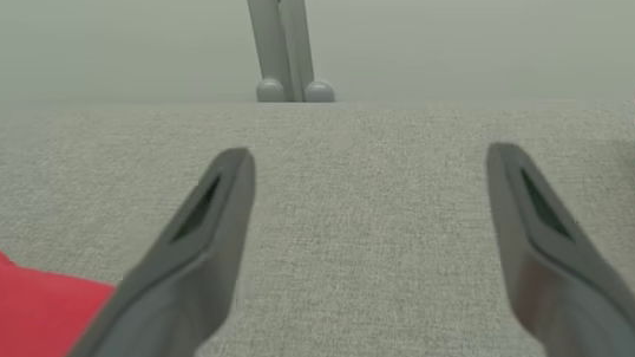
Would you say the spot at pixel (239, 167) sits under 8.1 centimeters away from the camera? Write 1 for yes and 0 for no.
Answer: 0
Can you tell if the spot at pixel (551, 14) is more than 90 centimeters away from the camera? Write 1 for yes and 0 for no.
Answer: 0
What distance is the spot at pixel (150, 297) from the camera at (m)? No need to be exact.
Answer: 0.08 meters from the camera.
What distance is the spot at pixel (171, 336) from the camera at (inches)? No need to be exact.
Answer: 3 inches from the camera.
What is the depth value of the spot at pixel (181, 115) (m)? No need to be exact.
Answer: Maybe 0.47 meters.
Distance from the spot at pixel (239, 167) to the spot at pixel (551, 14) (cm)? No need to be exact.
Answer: Best guess: 67 centimeters.
